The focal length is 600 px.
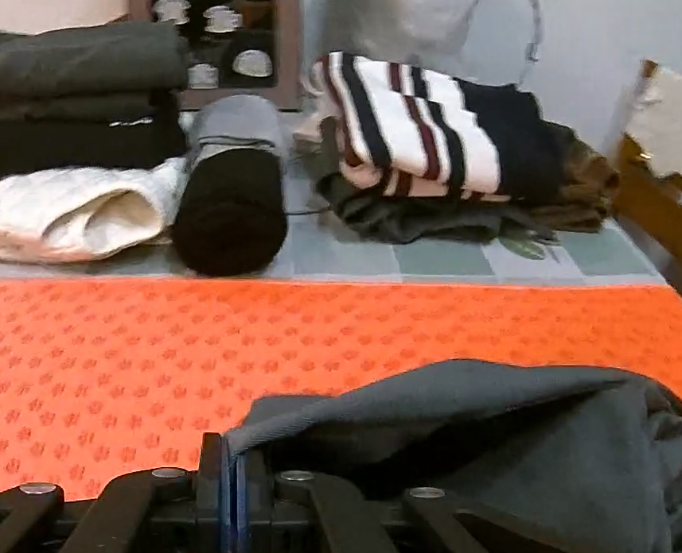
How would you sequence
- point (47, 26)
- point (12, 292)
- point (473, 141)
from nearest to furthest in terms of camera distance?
point (12, 292)
point (473, 141)
point (47, 26)

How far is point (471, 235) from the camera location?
0.624 metres

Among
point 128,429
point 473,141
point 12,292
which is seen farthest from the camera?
point 473,141

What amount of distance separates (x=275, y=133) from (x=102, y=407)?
391mm

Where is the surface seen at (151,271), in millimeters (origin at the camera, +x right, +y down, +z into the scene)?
(-176, -5, 530)

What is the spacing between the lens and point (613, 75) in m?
1.149

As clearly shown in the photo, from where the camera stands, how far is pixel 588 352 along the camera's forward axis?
472 millimetres

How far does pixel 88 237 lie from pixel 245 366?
20.9 cm

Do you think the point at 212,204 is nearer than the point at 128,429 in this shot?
No

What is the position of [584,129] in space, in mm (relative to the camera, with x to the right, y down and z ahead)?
(553, -324, 1209)

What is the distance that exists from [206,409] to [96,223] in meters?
0.238

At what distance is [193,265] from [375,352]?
0.628 ft

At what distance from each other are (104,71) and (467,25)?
0.505 meters

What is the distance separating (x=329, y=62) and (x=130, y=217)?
12.66 inches

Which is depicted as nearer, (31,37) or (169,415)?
(169,415)

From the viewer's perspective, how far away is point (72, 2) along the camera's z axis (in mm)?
983

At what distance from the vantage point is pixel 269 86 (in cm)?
91.8

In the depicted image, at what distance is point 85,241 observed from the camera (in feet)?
1.671

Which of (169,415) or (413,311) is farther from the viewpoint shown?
(413,311)

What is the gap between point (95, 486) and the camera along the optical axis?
33.1 centimetres

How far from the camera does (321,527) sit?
0.284 ft

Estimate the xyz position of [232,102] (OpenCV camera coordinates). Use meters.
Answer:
(-0.129, -0.217, 0.700)

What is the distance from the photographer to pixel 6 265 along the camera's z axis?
0.520 meters
